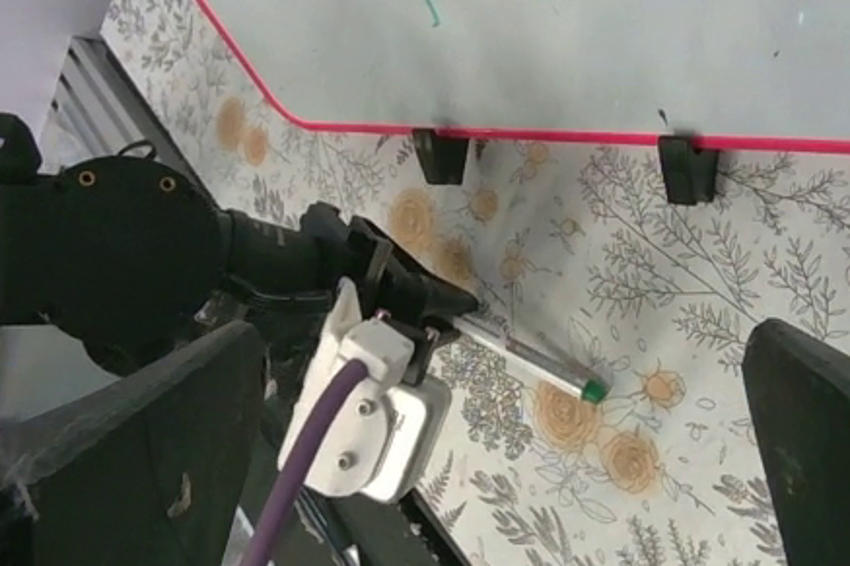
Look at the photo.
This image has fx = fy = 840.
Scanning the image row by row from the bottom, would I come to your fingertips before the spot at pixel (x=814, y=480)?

No.

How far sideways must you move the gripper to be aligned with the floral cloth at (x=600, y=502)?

Right 4 centimetres.

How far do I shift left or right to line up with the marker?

Right 1 centimetre.

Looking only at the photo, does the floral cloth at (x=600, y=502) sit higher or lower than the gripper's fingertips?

In the photo, the floral cloth at (x=600, y=502) appears lower than the gripper's fingertips.

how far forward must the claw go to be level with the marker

14 centimetres.

